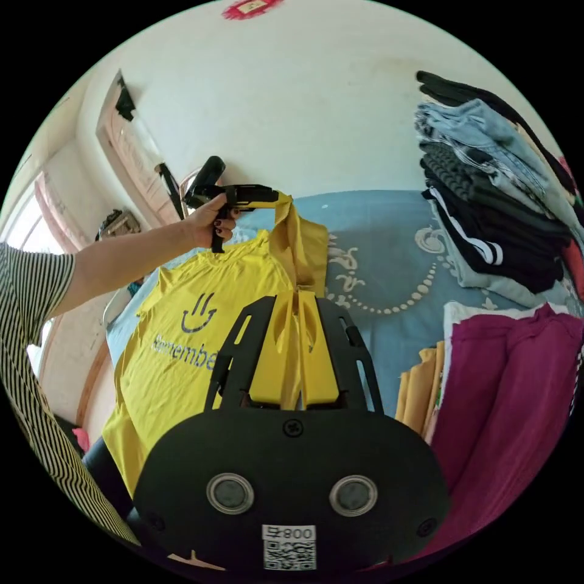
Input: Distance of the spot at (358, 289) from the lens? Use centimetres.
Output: Somewhere near 29.4 cm.
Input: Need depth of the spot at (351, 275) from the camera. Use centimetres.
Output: The depth is 32.0 cm.
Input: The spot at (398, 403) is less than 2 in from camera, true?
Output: No
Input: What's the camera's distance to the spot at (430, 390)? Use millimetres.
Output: 135 mm or so.
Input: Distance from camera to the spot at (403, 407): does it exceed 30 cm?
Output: No
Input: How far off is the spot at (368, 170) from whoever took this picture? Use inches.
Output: Looks like 19.2 in.
